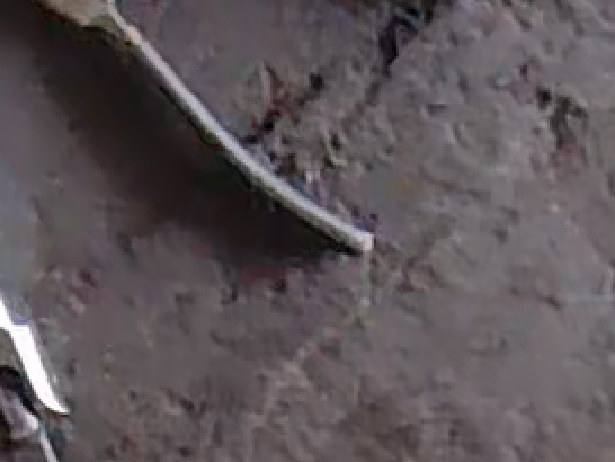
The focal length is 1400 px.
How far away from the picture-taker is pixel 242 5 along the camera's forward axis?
41.0 centimetres

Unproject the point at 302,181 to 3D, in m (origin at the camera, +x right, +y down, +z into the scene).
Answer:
(-0.001, -0.015, 0.414)

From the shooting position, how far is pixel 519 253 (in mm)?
431

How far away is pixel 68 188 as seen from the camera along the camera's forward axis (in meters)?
0.406

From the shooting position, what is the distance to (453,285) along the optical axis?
426 millimetres

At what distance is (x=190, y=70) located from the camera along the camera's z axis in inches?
15.97

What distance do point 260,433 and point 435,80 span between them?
4.66 inches

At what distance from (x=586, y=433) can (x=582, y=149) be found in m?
0.088

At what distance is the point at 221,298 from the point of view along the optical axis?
0.416m

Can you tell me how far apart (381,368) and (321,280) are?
3.3 centimetres

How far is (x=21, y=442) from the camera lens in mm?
394

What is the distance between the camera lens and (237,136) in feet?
1.344

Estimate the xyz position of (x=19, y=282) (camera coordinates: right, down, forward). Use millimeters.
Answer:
(-84, 15, 402)

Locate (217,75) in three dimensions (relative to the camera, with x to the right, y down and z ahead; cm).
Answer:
(-2.6, -4.6, 40.8)

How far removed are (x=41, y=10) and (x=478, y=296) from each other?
0.156m

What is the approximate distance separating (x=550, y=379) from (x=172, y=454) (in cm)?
11.9

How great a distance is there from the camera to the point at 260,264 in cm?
41.7

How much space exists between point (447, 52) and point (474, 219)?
51 mm
